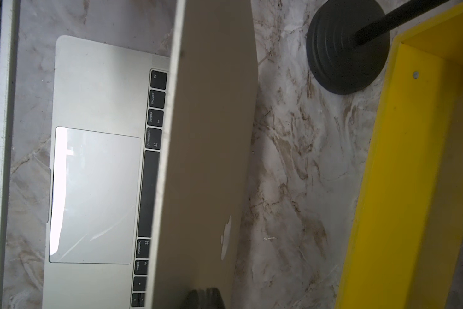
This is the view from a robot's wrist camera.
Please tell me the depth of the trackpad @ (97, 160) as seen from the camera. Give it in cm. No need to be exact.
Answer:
23 cm
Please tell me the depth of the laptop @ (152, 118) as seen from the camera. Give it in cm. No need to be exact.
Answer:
24 cm
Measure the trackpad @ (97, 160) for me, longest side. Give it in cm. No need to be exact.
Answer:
14 cm
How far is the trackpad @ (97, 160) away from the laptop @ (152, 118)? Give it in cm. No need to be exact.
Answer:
7 cm
